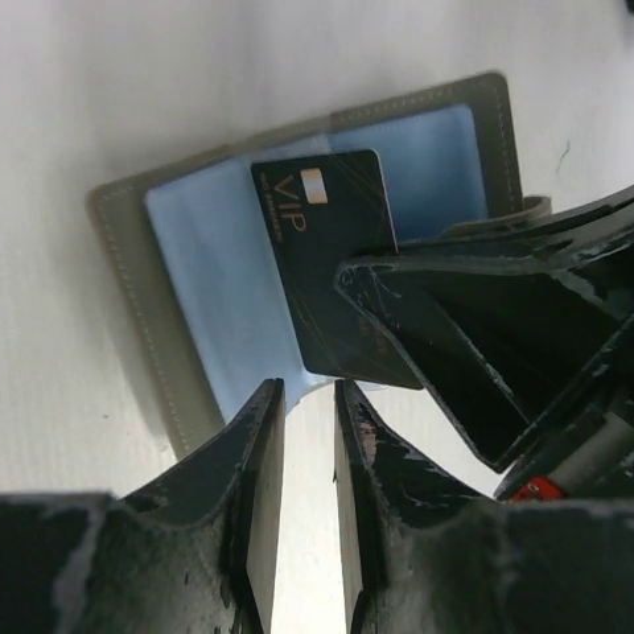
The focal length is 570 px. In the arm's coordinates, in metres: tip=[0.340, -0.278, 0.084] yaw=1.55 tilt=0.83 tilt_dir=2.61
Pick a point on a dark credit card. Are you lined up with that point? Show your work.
Dark credit card: at (324, 201)
Spot straight below the gripper: (226, 342)
Error right in the image ≈ 0.027 m
Error up in the image ≈ 0.050 m
Image right, in the arm's axes = (cos(yaw), sin(yaw)) = (cos(1.55), sin(1.55)) = (0.021, 1.000)
Image up, in the arm's axes = (-sin(yaw), cos(yaw)) = (-1.000, 0.021)
Move = error right × image right + error up × image up = 0.027 × (0.021, 1.000) + 0.050 × (-1.000, 0.021) = (-0.049, 0.028) m
New position = tip + move = (0.340, -0.278) + (-0.049, 0.028) = (0.291, -0.250) m
Length of the move = √((-0.049)² + 0.028²) = 0.056 m
Lined up (within 0.02 m)? 0.056 ≥ 0.02, so no
